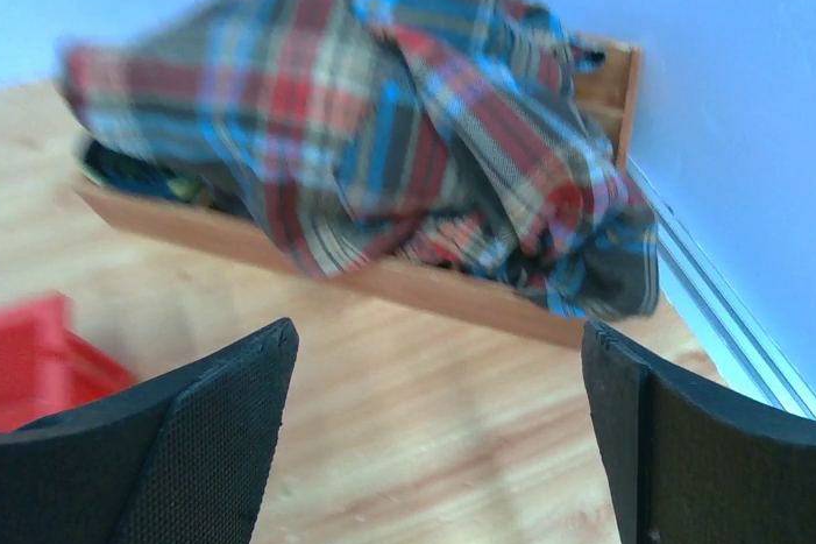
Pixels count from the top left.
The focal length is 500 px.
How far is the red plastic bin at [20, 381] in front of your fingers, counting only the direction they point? 1.9 in
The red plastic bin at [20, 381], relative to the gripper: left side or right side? Left
